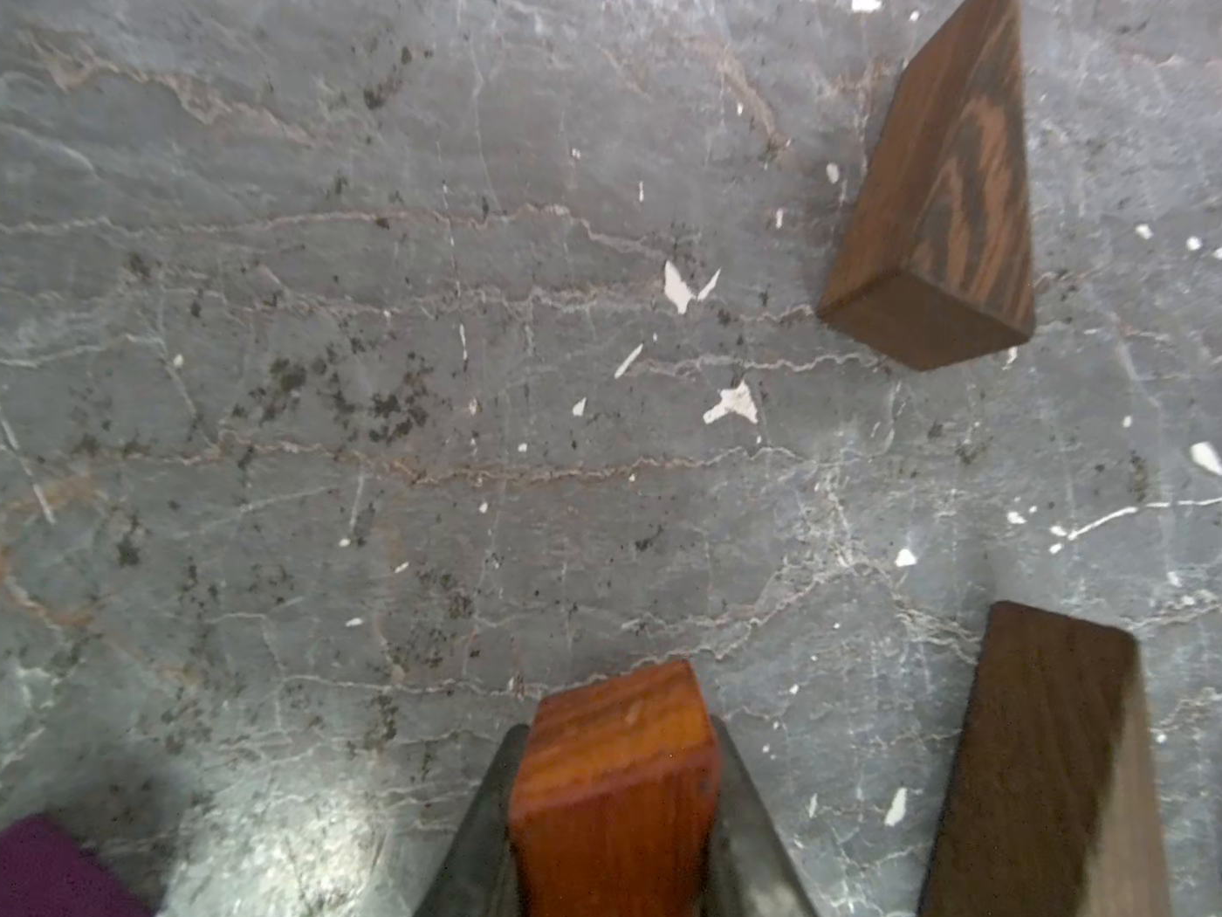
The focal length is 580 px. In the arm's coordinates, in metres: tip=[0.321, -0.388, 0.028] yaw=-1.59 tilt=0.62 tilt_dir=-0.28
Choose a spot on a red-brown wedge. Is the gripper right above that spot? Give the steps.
Red-brown wedge: pixel (614, 836)
Where the gripper would land: (614, 762)
Offset right in the image ≈ -0.005 m
Offset up in the image ≈ 0.004 m
Image right, in the arm's axes = (cos(yaw), sin(yaw)) = (cos(-1.59), sin(-1.59)) = (-0.019, -1.000)
Image up, in the arm's axes = (-sin(yaw), cos(yaw)) = (1.000, -0.019)
Move = offset right × image right + offset up × image up = -0.005 × (-0.019, -1.000) + 0.004 × (1.000, -0.019) = (0.004, 0.005) m
Goal = tip + move = (0.321, -0.388) + (0.004, 0.005) = (0.325, -0.383) m
Length of the move = √(0.004² + 0.005²) = 0.006 m
Lined up (within 0.02 m)? 0.006 < 0.02, so yes
